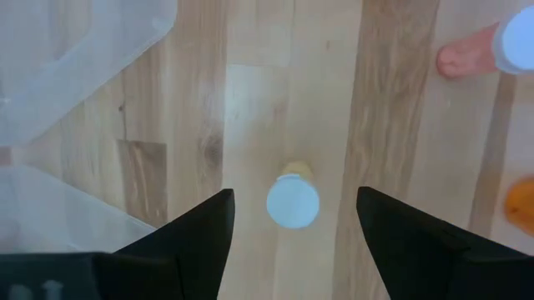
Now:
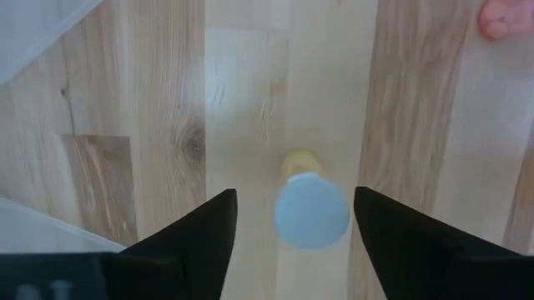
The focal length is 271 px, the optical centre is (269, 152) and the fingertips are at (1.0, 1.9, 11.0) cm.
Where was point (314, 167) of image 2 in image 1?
[306, 171]
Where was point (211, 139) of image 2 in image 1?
[228, 147]
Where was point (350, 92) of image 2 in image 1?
[336, 115]
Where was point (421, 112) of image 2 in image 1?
[394, 131]
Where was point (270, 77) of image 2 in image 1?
[274, 101]
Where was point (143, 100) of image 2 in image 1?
[178, 116]
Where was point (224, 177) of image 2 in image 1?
[236, 177]
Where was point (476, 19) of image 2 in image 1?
[434, 62]
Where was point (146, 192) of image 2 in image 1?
[176, 186]
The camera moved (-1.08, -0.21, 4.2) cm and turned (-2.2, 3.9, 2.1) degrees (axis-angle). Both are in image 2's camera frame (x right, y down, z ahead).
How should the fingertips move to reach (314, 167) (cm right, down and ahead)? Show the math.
Same point in image 1: (306, 171)
Lens distortion: small
Without the rotation = (306, 171) rotated by (2.2, -3.9, -2.1) degrees = (288, 159)
Disparity in x = 288 - 314 = -26 px
Pixels from centre = 288 - 269 = 19 px
Depth = (focal length * move right - pixels from centre * move ahead) / disparity = (271 * (-1.08) - 19 * 4.2) / (-26) = (-292.68 - 79.8) / (-26) = -372.48 / (-26) = 14.3 cm
Right of the camera = (x - centre x) * depth / focal length = (314 - 269) * 14.3 / 271 = 2.4 cm
Down from the camera = (y - centre y) * depth / focal length = (167 - 152) * 14.3 / 271 = 0.8 cm
From the fingertips = (right, down, depth) - fingertips = (2.4, 0.8, 14.3) - (1.0, 1.9, 11.0) = (1.4, -1.1, 3.3) cm
Between the fingers? no
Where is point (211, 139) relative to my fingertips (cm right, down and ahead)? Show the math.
Same point in image 1: (228, 147)
Lens distortion: small
Without the rotation = (228, 147) rotated by (2.2, -3.9, -2.1) degrees = (208, 138)
Disparity in x = 208 - 211 = -3 px, too small to triangulate
Depth by eye ~ 14.8 cm
Right of the camera = (x - centre x) * depth / focal length = (211 - 269) * 14.8 / 271 = -3.2 cm
Down from the camera = (y - centre y) * depth / focal length = (139 - 152) * 14.8 / 271 = -0.7 cm
From the fingertips = (right, down, depth) - fingertips = (-3.2, -0.7, 14.8) - (1.0, 1.9, 11.0) = (-4.2, -2.6, 3.8) cm
Between the fingers? no
